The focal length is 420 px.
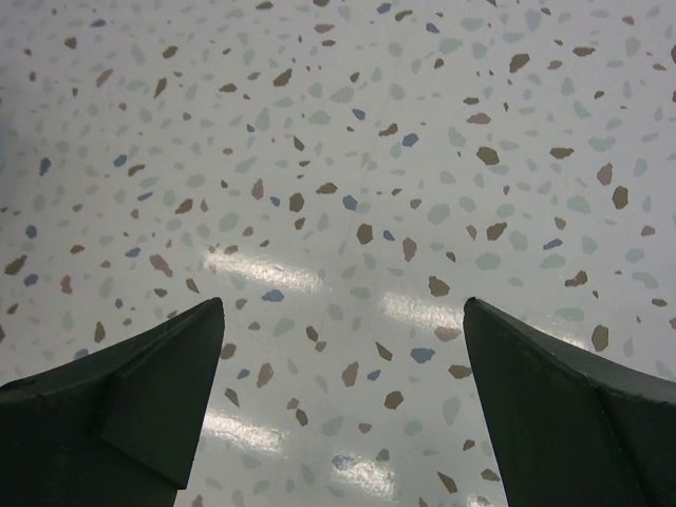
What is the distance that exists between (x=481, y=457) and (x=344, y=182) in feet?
0.826

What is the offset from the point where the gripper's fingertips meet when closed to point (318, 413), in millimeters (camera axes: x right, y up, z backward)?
(-21, -105, -182)

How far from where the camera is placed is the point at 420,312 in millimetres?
341

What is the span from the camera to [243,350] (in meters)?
0.353

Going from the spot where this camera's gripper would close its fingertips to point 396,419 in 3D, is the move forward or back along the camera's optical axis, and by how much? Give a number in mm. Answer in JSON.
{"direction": "forward", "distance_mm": 172}

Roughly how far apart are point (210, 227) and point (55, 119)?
23.7 cm

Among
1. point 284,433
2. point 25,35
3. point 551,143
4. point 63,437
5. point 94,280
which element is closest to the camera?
point 63,437

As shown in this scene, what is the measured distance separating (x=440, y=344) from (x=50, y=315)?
36.1 centimetres

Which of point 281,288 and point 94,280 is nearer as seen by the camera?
point 281,288

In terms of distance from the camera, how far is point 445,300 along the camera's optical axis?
34.0cm

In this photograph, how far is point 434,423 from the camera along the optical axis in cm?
31.7

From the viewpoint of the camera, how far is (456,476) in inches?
12.02

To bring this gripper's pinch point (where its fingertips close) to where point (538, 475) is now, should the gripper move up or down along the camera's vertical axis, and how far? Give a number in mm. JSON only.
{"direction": "down", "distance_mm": 31}

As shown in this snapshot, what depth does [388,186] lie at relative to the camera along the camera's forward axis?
373 millimetres

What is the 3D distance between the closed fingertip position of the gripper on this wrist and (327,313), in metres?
0.204

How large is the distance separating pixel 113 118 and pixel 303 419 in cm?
36.8

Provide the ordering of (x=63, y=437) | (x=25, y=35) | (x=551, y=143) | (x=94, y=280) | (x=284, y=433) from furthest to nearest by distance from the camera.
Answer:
1. (x=25, y=35)
2. (x=94, y=280)
3. (x=551, y=143)
4. (x=284, y=433)
5. (x=63, y=437)

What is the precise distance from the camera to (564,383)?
0.081 m

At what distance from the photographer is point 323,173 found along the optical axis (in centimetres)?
38.6

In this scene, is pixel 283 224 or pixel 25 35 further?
pixel 25 35

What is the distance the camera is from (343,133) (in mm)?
394

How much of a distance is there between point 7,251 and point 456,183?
445mm

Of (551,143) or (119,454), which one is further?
(551,143)

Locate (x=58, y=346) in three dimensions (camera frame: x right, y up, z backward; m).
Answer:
(-0.265, -0.080, -0.378)

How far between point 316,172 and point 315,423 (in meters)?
0.219

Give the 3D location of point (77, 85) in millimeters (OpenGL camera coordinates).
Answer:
(-300, 196, -459)

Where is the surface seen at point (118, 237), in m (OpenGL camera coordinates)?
(-0.221, 0.022, -0.400)
